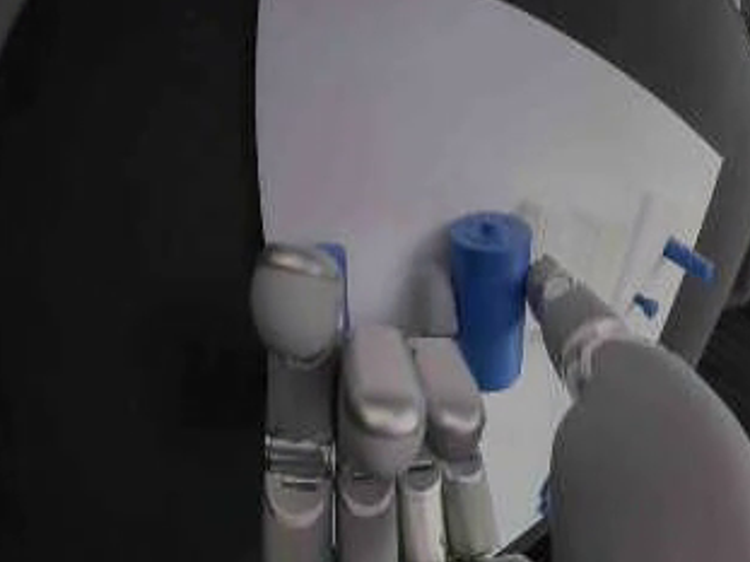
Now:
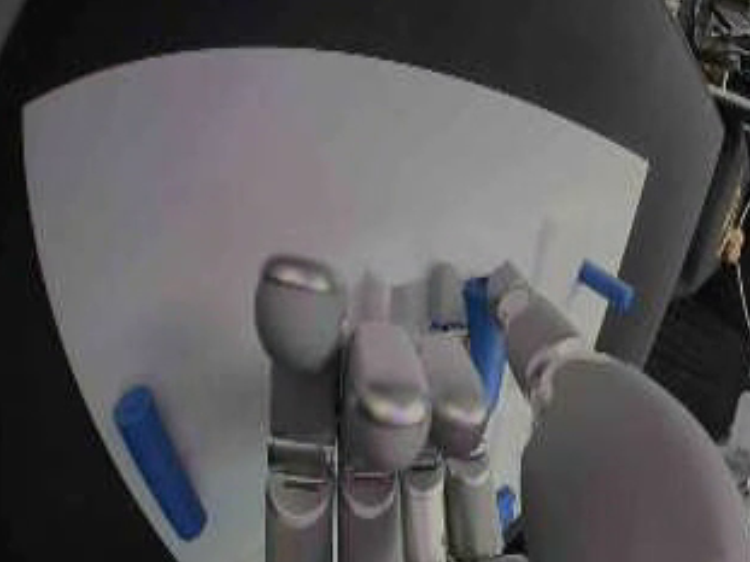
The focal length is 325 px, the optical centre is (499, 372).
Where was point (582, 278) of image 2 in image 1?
[667, 251]
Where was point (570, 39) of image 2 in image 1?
[673, 33]
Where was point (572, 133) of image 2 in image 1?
[671, 113]
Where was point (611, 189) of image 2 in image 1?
[694, 171]
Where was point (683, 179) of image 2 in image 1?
[748, 178]
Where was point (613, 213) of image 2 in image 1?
[694, 194]
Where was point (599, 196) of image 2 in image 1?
[685, 175]
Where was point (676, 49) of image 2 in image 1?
[748, 53]
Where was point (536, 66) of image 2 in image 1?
[649, 51]
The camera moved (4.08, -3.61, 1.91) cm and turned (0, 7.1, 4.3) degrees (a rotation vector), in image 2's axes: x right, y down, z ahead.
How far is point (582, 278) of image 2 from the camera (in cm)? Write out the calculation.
Same point in image 1: (667, 251)
Lens distortion: too large to triangulate
Estimated depth ~ 24.0 cm
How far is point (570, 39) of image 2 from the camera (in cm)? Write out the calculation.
Same point in image 1: (673, 33)
Lens distortion: too large to triangulate
Estimated depth ~ 14.2 cm
